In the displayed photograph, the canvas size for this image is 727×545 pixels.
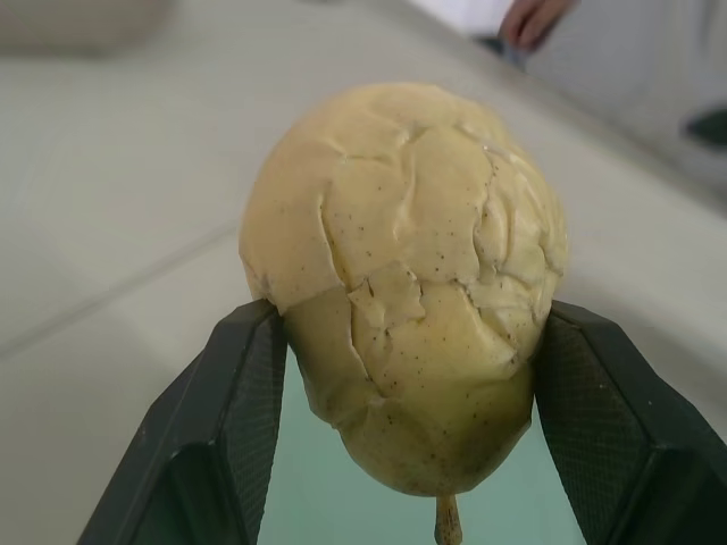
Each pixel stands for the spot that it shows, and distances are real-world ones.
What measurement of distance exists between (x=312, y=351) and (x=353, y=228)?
0.023 m

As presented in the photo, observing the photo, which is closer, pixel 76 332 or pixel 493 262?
pixel 493 262

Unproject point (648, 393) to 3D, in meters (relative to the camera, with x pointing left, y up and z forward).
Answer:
(-0.041, -0.017, 0.063)

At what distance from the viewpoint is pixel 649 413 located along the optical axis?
2.39 inches

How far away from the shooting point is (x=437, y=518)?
0.285ft

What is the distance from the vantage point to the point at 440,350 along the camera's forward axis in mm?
73

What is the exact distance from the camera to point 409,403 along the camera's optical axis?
7.5cm

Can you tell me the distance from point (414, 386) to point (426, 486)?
2.0 centimetres

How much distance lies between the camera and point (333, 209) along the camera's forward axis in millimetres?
76

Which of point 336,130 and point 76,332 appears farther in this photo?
point 76,332

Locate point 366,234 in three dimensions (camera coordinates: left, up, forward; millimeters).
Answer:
(0, 7, 74)

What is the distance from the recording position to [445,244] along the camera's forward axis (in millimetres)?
73

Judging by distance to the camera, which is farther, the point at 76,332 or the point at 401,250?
the point at 76,332

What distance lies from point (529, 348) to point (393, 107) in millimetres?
50

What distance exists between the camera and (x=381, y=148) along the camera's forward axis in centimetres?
7.8

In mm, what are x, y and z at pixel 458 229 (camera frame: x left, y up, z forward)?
(-15, 7, 73)

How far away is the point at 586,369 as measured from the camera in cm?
7.1

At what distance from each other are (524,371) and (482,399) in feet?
0.035

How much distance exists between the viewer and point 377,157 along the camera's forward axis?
0.077m
